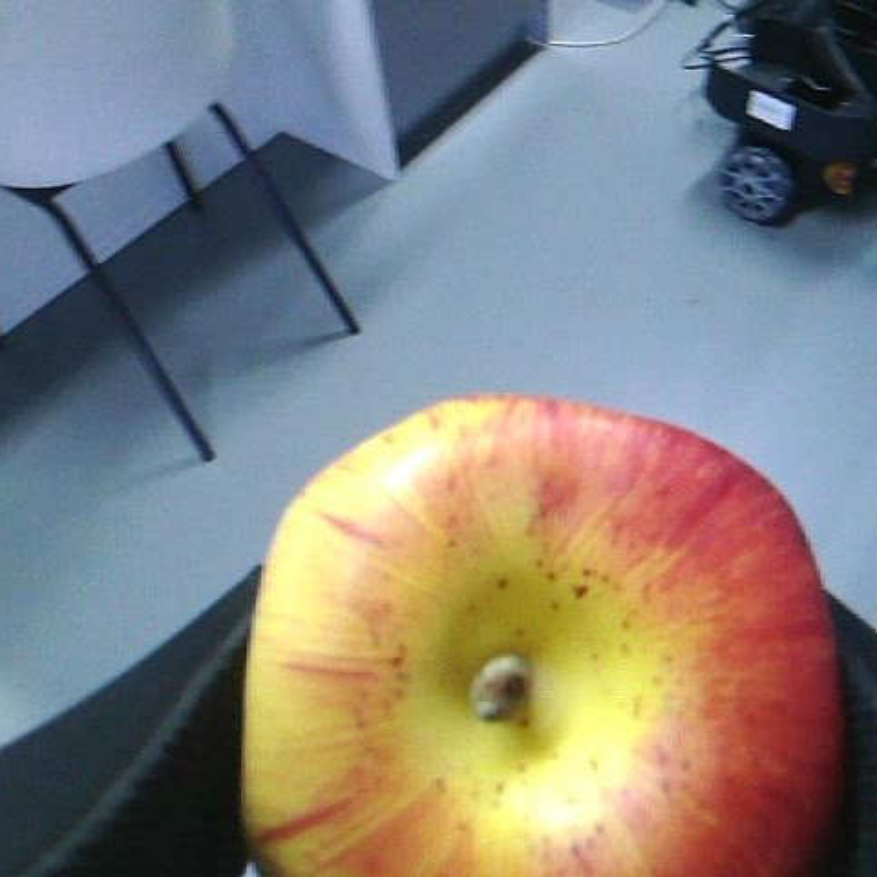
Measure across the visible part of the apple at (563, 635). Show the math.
Real size ≈ 6.0 cm
Edges: (251, 635), (832, 635)
Apparent size = 832 - 251 = 581 px
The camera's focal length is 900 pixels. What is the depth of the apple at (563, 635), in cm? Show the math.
Distance = focal length * real size / apparent size = 900 * 6.0 / 581 = 9.3 cm
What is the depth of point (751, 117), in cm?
172.9
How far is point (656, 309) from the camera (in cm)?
169.1
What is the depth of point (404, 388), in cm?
157.8
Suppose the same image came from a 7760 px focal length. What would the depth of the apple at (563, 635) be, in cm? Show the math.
Distance = focal length * real size / apparent size = 7760 * 6.0 / 581 = 80.1 cm
